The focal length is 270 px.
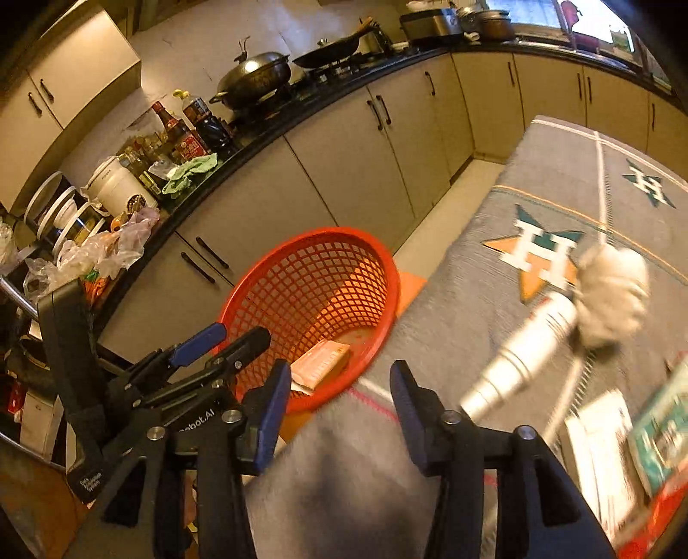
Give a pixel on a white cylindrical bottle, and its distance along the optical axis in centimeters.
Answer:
[523,356], 12.2 centimeters

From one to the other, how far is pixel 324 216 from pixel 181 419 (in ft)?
2.677

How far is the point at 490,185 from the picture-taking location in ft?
3.971

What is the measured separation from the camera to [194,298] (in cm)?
66.4

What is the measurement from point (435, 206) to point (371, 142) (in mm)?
607

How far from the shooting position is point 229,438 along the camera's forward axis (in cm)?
6.8

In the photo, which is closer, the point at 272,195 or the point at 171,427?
the point at 171,427

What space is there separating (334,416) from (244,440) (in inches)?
4.51

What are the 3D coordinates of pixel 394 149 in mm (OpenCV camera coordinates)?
(218, -589, 919)

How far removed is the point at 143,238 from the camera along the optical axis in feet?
1.621

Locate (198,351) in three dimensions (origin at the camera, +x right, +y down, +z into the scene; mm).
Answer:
(-120, 46, 200)

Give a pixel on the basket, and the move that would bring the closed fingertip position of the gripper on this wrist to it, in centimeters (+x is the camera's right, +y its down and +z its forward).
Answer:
(318,296), offset (-3.0, -3.7, 23.8)

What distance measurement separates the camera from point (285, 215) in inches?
29.63

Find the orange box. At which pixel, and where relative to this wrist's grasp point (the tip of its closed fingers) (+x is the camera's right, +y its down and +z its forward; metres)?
(322, 364), offset (-0.024, 0.054, 0.218)

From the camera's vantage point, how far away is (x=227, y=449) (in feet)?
0.202

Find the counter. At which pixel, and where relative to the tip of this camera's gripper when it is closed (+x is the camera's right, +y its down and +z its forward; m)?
(508, 202), offset (0.169, -0.132, 0.085)

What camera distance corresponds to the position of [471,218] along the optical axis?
224 millimetres

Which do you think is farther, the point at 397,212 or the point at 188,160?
the point at 397,212

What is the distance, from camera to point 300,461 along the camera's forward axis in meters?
0.163

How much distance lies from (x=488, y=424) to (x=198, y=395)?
0.550 feet
